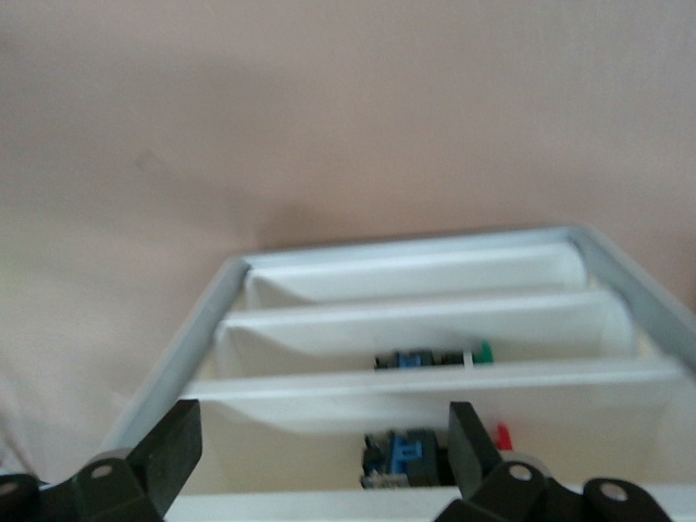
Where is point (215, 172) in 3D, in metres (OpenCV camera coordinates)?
(-0.108, -0.074, 0.334)

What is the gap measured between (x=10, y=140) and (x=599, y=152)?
0.455m

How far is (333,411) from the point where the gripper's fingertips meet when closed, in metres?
0.060

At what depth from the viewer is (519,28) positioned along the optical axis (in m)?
0.265

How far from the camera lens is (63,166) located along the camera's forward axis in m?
0.345

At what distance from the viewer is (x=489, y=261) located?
1.053 feet

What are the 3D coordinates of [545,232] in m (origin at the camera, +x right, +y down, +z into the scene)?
(0.146, -0.025, 0.317)

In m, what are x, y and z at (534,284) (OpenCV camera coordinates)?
(0.142, 0.015, 0.327)

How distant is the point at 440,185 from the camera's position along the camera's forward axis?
32.0cm

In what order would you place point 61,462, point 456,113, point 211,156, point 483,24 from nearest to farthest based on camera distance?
point 483,24 → point 456,113 → point 211,156 → point 61,462

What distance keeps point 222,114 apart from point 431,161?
6.24 inches

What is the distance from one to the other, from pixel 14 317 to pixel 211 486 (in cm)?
33.5

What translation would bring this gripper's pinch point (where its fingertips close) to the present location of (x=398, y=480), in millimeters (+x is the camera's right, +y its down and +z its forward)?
(34, 45, 45)

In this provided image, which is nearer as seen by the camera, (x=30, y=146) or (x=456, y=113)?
(x=456, y=113)

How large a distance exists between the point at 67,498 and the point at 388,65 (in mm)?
281

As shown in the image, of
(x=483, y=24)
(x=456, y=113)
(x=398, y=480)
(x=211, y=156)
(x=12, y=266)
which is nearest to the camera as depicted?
(x=398, y=480)

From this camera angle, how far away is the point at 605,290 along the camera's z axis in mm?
257

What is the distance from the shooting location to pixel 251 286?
0.338m

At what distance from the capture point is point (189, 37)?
28.8 cm

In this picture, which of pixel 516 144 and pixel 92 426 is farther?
pixel 92 426

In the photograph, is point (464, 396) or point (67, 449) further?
point (67, 449)

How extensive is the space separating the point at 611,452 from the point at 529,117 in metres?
0.214

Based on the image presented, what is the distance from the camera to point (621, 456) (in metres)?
0.224

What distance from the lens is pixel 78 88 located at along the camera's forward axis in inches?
12.31

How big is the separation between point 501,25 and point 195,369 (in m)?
0.285

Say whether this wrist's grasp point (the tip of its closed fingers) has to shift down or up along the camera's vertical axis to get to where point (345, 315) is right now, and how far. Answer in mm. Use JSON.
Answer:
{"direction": "up", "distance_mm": 29}

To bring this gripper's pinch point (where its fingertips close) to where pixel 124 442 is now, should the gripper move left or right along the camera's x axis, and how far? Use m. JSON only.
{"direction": "left", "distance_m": 0.094}
